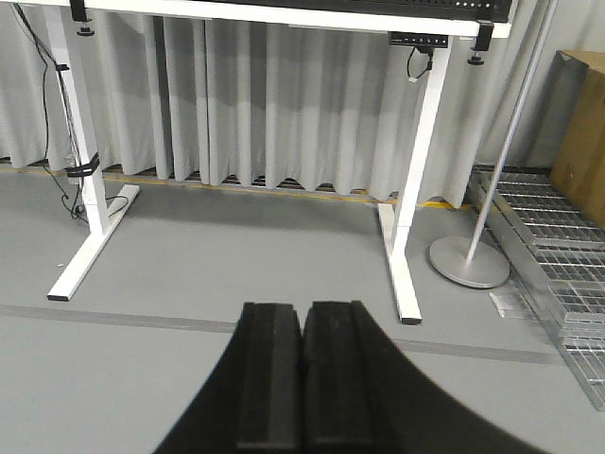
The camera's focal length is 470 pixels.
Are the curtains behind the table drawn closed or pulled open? Drawn closed
In terms of depth, which comes first from the camera: pixel (518, 206) or pixel (24, 437)? pixel (24, 437)
I need to know which is nearer the camera, the table @ (285, 15) or pixel (293, 96). table @ (285, 15)
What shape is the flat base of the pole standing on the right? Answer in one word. Round
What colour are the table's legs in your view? The table's legs are white.
Could you work out the distance between pixel (518, 206) and the table @ (285, 15) in meters? Leave out the unit. 1.25
